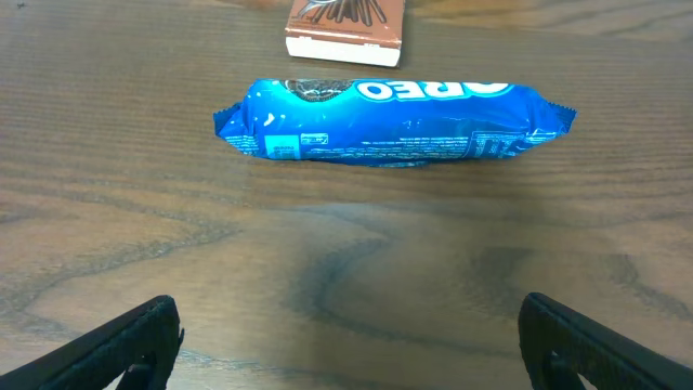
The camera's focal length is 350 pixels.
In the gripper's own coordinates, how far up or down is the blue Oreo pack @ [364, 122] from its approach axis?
31 millimetres up.
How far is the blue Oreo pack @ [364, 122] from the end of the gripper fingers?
Roughly 106 millimetres.
